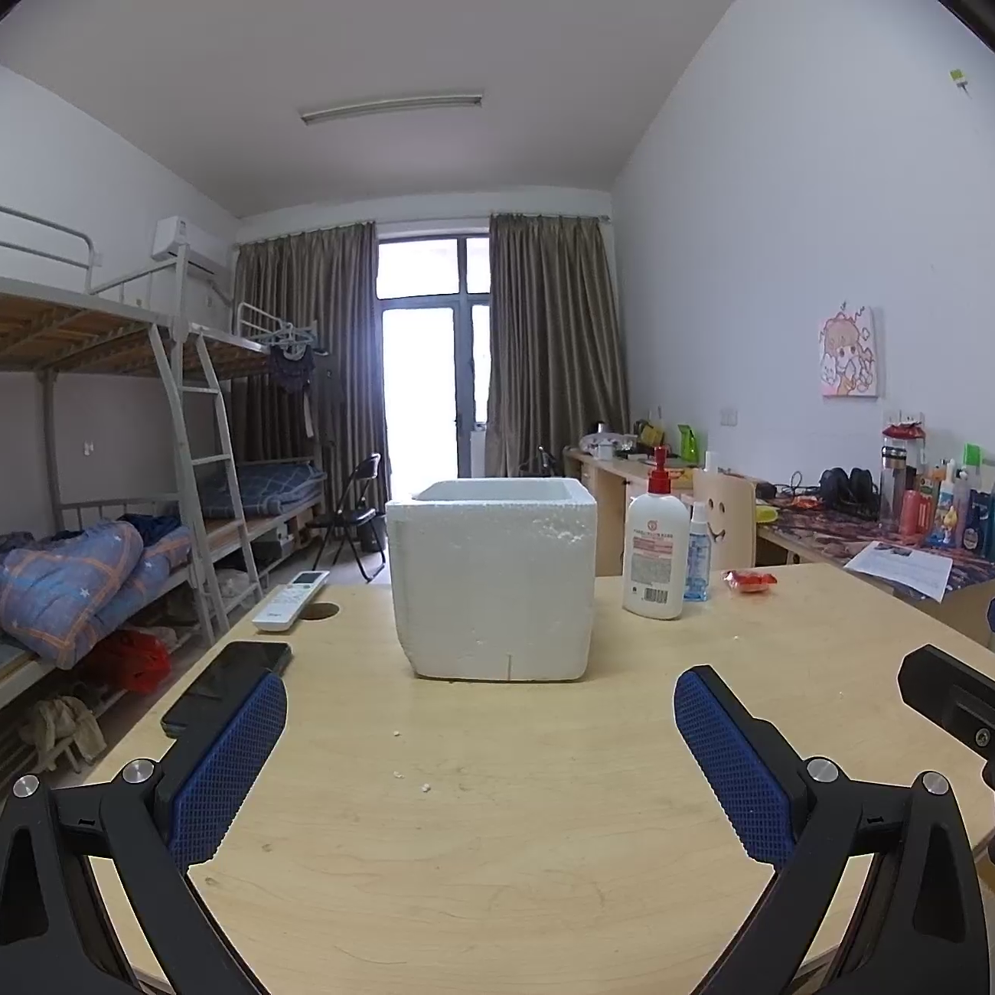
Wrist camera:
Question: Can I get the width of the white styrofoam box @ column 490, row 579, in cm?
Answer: The white styrofoam box @ column 490, row 579: about 16.9 centimetres.

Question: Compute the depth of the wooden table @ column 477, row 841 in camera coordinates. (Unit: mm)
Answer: I'd estimate 228 millimetres.

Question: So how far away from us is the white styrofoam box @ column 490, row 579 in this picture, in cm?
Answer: It's roughly 38.0 centimetres from the lens.

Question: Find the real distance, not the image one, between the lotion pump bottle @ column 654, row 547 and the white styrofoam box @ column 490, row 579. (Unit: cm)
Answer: About 22.1 centimetres.

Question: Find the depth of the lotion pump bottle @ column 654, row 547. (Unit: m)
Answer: I'd estimate 0.500 metres.

